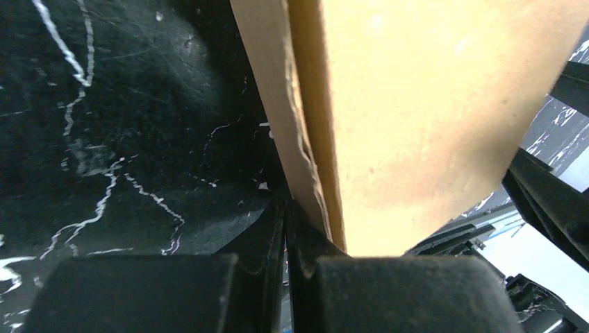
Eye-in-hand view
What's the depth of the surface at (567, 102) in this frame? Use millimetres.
The camera is 149 millimetres from the surface at (567, 102).

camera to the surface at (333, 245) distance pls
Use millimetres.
Close to 88 millimetres.

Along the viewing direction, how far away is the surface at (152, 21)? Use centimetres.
Roughly 7.9 centimetres.

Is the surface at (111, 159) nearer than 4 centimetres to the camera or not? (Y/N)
N

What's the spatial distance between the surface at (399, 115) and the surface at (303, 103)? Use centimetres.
Roughly 2.5 centimetres in a straight line.

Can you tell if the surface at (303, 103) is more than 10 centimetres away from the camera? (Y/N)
N

